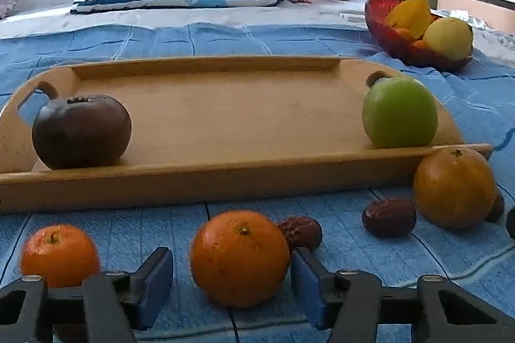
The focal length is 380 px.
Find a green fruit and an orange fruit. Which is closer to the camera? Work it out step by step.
Green fruit: pixel (398, 113), depth ≈ 24.4 cm
Orange fruit: pixel (240, 254), depth ≈ 13.4 cm
Compare the depths: 13.4 < 24.4
Closer: orange fruit
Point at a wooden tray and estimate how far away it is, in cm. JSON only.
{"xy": [231, 127], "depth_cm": 30.1}
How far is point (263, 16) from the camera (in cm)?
94.8
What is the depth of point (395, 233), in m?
0.189
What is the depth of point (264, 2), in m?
1.116
